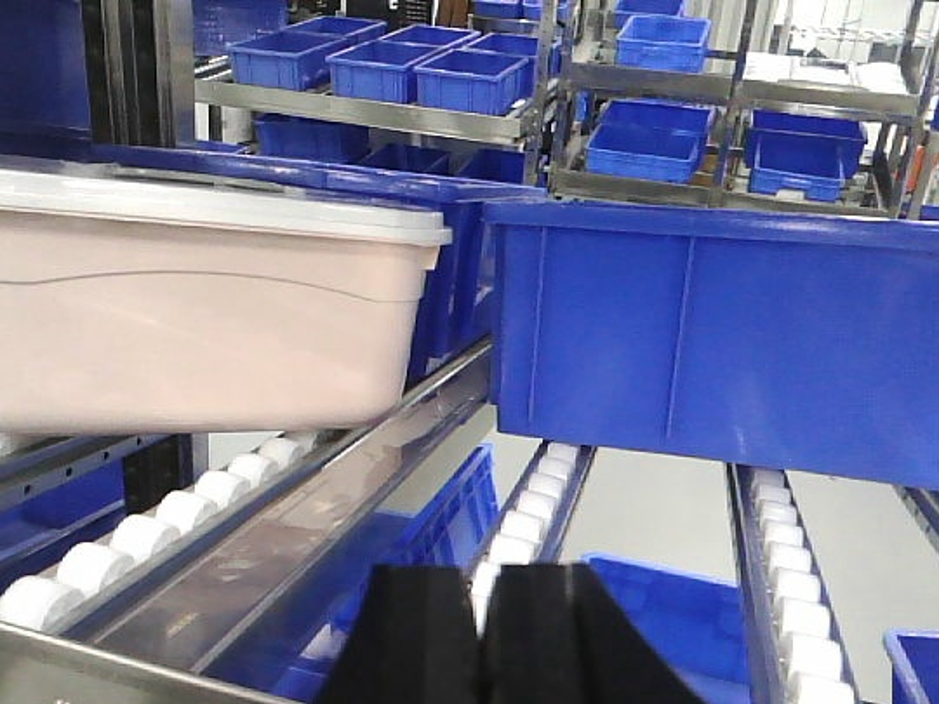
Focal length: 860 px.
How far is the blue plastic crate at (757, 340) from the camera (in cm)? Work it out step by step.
Actual span ~ 17.7 cm
Edge pixels: (750, 463), (765, 214)
Apparent span = sqrt((765 - 750)**2 + (463 - 214)**2) = 249 px
Depth = focal length * actual span / apparent span = 860 * 17.7 / 249 = 61.1 cm
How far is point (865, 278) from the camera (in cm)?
56.6
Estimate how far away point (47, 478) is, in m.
0.543
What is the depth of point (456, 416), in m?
0.590
